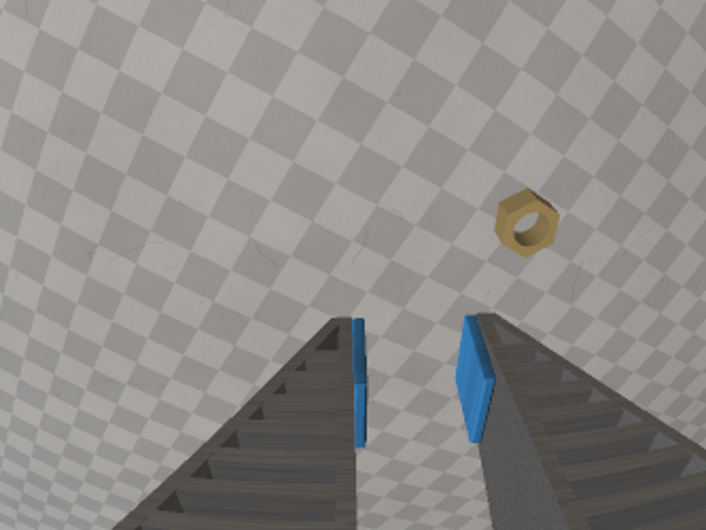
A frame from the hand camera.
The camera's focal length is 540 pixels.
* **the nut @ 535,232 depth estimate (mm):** 152
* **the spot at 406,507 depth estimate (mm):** 229
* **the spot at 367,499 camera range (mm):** 223
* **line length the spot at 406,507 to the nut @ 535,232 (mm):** 145
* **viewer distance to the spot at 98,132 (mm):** 131
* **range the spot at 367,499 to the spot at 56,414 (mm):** 134
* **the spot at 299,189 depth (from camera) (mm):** 144
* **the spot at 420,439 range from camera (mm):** 202
